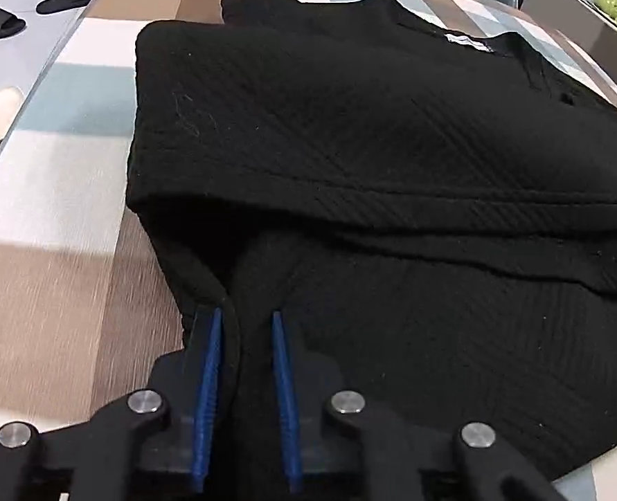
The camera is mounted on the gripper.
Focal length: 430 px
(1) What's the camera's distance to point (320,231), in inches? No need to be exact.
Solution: 7 inches.
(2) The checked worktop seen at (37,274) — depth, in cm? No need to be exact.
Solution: 15 centimetres.
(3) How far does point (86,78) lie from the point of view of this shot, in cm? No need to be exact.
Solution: 22 centimetres.
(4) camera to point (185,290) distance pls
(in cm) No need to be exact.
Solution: 15 centimetres.
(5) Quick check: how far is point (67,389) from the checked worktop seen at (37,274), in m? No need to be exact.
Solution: 0.05 metres.
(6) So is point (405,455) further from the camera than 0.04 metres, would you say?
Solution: Yes.
